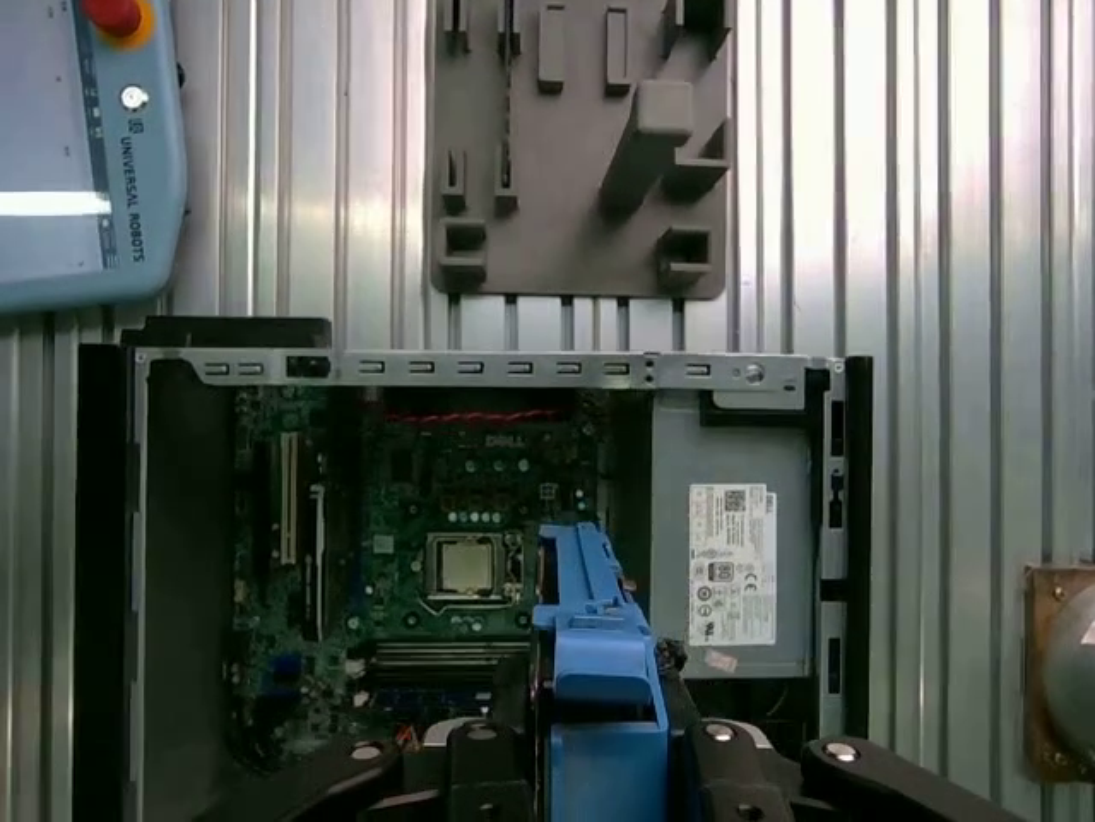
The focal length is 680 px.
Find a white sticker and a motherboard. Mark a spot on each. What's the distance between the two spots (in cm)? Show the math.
White sticker: at (731, 555), depth: about 32.4 cm
Motherboard: at (430, 533), depth: about 45.5 cm
Difference in the image plane: about 16.7 cm
Depth difference = 45.5 - 32.4 = 13.1 cm
Straight-line distance = sqrt(difference in the image plane^2 + depth difference^2) = sqrt(16.7^2 + 13.1^2) = 21.2 cm
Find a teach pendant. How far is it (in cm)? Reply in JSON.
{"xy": [69, 139], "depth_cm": 42.6}
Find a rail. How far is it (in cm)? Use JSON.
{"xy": [591, 625], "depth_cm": 14.1}
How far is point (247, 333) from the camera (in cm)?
32.5
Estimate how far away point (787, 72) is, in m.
0.489
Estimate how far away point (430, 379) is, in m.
0.302
